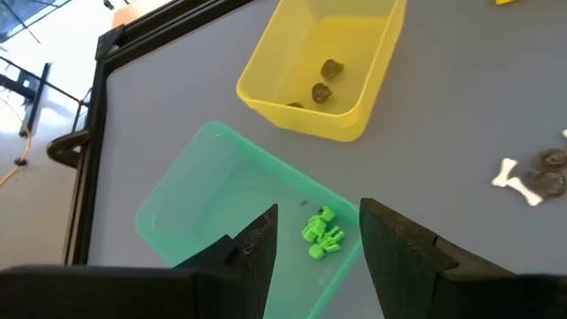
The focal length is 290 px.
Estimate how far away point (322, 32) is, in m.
0.36
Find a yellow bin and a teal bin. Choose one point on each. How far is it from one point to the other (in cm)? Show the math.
Yellow bin: at (343, 31), depth ≈ 34.6 cm
Teal bin: at (225, 181), depth ≈ 32.4 cm
Gap across the image ≈ 22.6 cm
Depth gap = 34.6 - 32.4 = 2.2 cm
Total distance = √(gap across the image² + depth gap²) = √(22.6² + 2.2²) = 22.7 cm
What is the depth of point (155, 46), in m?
0.48
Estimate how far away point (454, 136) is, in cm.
25.5
